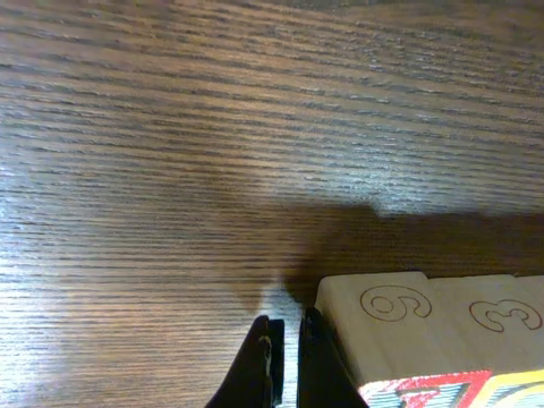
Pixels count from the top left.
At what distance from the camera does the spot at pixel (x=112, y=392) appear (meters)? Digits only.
0.109
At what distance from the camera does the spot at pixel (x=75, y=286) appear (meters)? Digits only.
0.086
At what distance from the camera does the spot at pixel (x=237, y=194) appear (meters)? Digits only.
0.079
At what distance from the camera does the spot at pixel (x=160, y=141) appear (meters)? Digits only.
0.071
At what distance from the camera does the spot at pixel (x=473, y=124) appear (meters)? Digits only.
0.079
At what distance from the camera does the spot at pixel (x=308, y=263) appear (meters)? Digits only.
0.093
